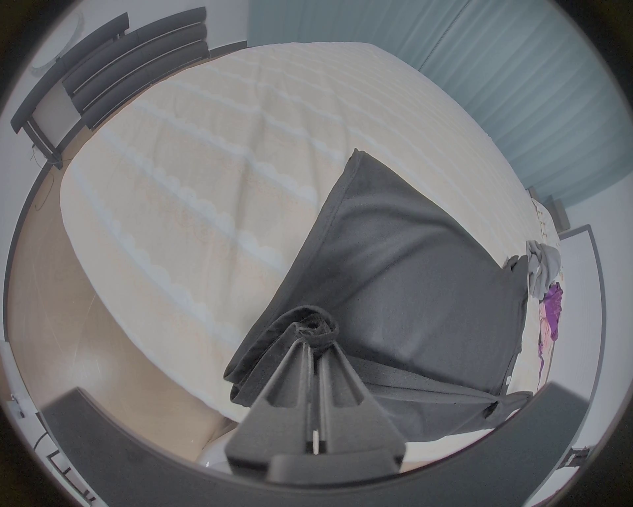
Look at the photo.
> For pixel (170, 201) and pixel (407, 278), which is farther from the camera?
pixel (407, 278)
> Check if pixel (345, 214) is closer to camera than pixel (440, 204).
Yes
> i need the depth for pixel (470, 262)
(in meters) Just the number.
0.225
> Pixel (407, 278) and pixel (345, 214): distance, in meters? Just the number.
0.104
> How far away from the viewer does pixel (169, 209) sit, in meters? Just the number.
0.141
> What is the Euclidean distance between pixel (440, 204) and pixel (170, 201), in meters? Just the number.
0.374
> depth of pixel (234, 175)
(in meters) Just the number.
0.166
